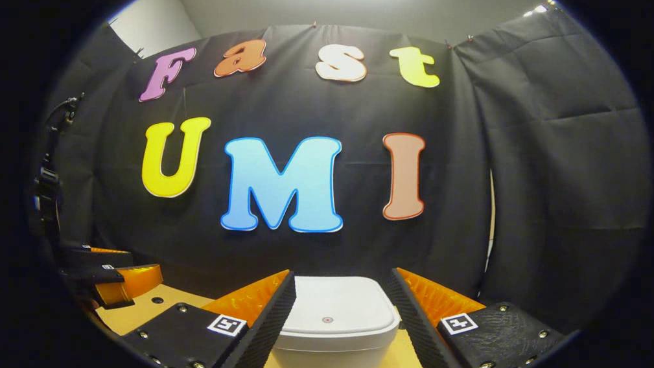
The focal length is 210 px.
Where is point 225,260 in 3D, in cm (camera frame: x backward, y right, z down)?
(-51.3, -30.0, 24.9)

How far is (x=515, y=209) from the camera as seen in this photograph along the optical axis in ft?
1.33

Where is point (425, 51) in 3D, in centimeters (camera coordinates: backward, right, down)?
(-64.4, 41.3, -65.8)

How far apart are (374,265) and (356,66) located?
756 mm

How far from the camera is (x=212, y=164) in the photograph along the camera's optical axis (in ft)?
1.76

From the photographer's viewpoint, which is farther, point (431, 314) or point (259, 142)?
point (259, 142)

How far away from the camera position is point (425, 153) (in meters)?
0.58

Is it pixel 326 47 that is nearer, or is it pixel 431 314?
pixel 431 314

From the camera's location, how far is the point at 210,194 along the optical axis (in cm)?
52.6

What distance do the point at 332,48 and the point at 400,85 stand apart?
0.32 m

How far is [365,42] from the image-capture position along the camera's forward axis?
0.65 meters

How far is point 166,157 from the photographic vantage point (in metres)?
0.53

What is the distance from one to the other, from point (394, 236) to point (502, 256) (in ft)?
1.20

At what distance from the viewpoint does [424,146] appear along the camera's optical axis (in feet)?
1.91

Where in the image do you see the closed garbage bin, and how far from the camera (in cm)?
[334,340], 19.9 cm

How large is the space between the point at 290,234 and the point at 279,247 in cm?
5.0

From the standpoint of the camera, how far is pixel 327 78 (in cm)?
61.0

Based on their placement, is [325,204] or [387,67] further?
[387,67]
